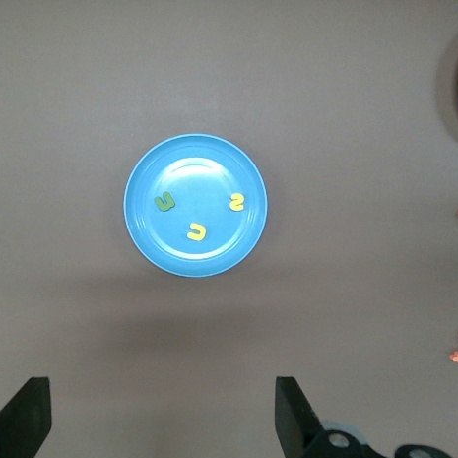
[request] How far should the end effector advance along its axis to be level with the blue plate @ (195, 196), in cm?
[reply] Around 38.8 cm to go.
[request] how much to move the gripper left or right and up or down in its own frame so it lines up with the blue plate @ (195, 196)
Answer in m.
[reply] It's 0.020 m to the right and 0.091 m up.
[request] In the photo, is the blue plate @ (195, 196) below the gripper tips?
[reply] No.
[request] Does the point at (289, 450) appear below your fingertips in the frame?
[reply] Yes.
